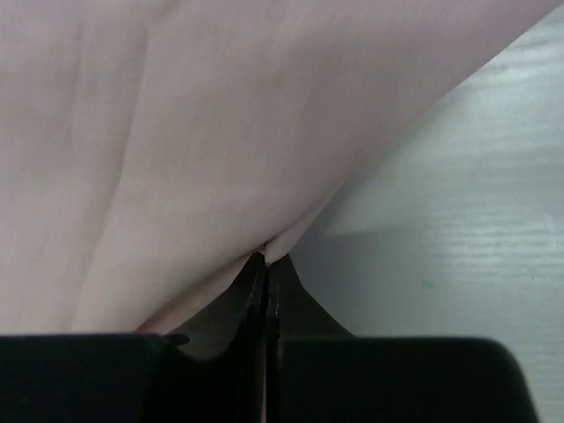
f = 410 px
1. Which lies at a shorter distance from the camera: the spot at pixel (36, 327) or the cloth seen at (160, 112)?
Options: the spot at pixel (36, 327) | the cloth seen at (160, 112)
the cloth seen at (160, 112)
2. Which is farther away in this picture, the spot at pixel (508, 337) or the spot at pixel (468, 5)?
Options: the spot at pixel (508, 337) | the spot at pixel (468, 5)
the spot at pixel (508, 337)
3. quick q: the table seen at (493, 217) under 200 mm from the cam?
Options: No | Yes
Yes
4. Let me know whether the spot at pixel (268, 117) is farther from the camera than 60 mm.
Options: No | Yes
Yes
